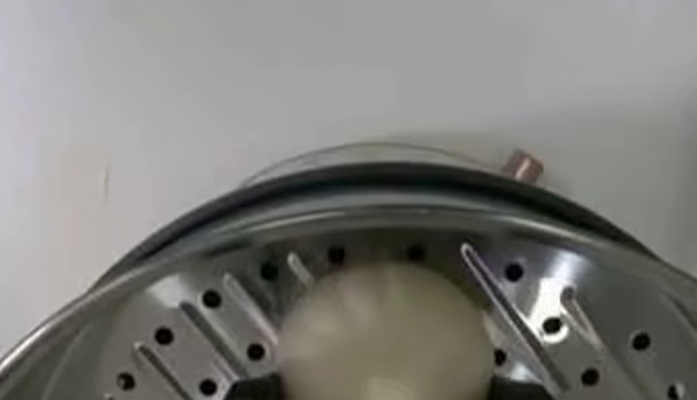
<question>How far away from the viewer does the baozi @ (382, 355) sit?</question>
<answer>I'd estimate 0.224 m.</answer>
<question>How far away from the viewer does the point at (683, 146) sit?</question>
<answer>I'd estimate 0.377 m.</answer>
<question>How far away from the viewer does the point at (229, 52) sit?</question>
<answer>I'd estimate 0.370 m.</answer>
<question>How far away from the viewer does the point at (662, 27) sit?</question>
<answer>I'd estimate 0.368 m.</answer>
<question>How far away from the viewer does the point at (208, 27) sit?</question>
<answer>I'd estimate 0.368 m.</answer>
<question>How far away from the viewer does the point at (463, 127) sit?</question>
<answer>I'd estimate 0.376 m.</answer>
